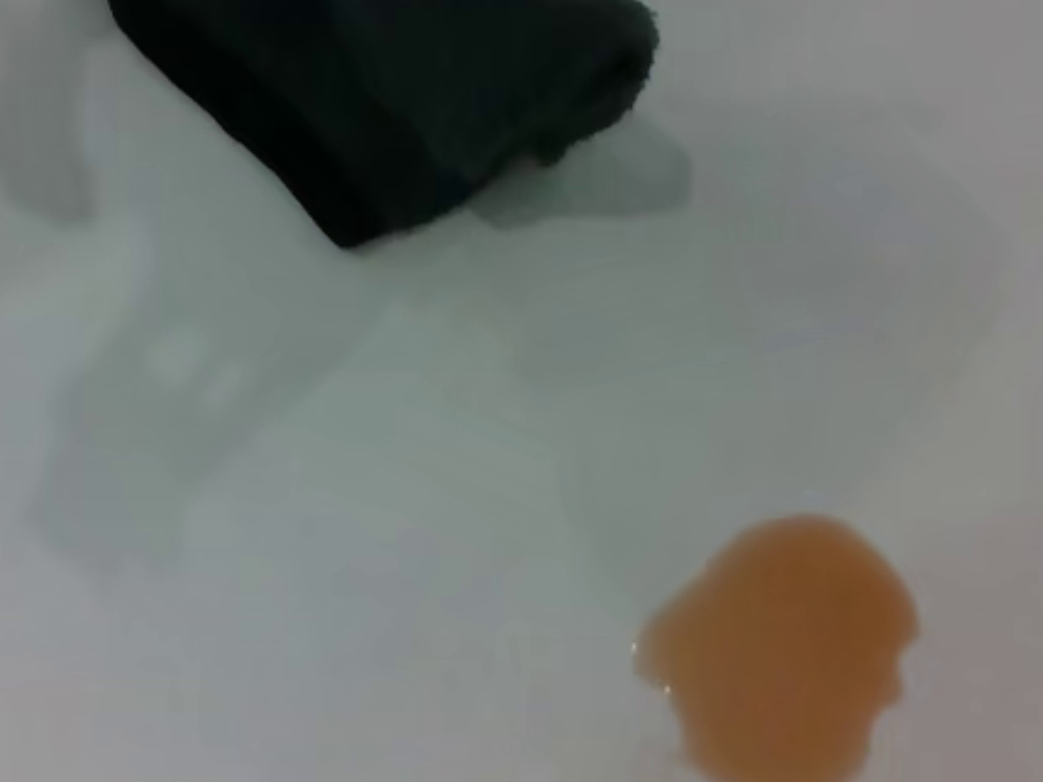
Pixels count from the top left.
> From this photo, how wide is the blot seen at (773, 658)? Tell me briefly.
Close to 0.048 metres.
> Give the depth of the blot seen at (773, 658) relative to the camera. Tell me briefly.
I'd say 0.243 metres.
